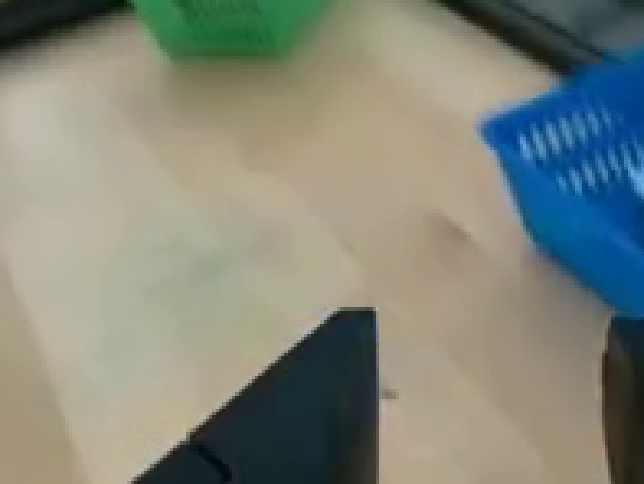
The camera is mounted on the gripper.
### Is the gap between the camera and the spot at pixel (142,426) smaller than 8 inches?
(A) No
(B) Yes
(A)

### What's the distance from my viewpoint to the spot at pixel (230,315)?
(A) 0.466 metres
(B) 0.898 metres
(A)

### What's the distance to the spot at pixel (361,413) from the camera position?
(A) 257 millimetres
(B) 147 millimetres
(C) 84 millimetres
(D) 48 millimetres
(C)

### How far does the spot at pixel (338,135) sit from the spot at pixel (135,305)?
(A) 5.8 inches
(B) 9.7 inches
(A)

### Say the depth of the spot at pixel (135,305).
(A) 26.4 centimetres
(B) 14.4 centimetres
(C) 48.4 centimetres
(C)

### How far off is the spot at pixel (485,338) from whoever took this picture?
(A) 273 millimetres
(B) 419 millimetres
(B)

